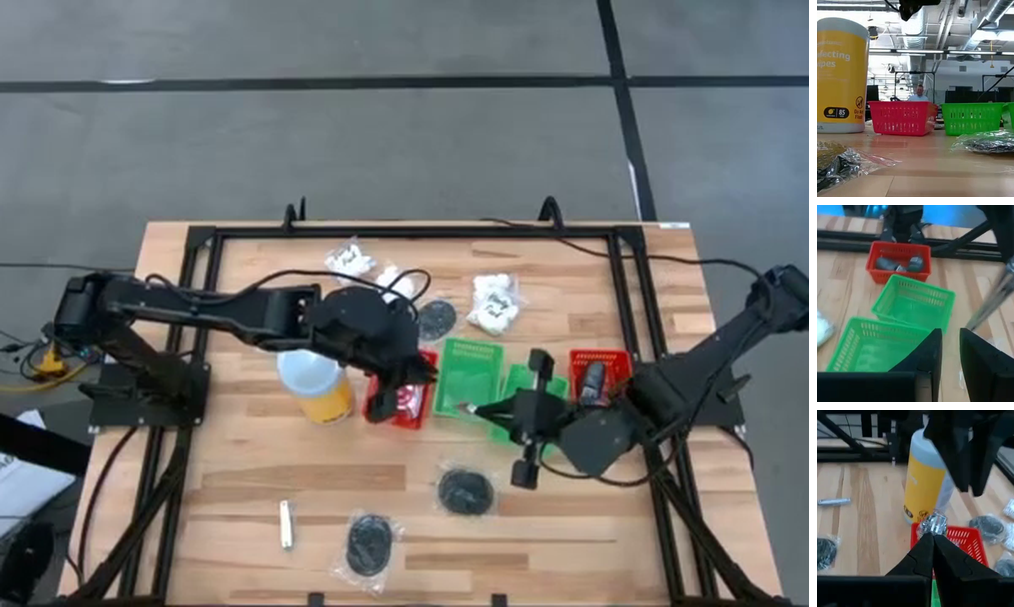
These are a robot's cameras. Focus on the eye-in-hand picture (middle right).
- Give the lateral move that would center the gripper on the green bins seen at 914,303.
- Left by 0.067 meters
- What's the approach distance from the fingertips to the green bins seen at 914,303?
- About 0.314 meters
